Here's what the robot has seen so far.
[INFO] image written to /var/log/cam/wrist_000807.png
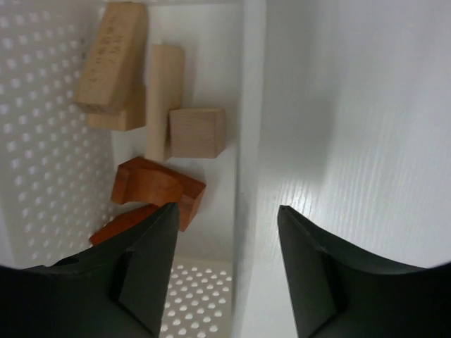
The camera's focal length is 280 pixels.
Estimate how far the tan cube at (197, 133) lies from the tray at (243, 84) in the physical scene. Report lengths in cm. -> About 5.0 cm.
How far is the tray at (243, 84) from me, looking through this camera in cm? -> About 18.9 cm.
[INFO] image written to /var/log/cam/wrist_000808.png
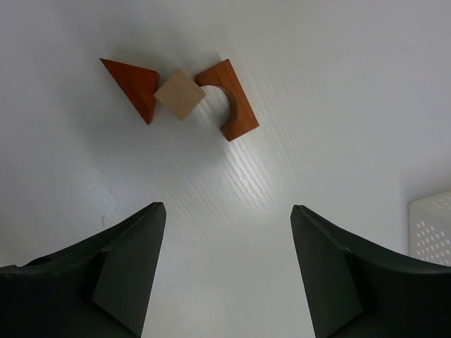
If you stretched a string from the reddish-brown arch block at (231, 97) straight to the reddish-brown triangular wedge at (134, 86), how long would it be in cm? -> About 7.7 cm.
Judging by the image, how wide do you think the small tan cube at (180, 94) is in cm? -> About 2.9 cm.
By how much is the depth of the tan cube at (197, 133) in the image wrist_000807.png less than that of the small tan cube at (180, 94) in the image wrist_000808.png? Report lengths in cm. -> 4.5 cm.
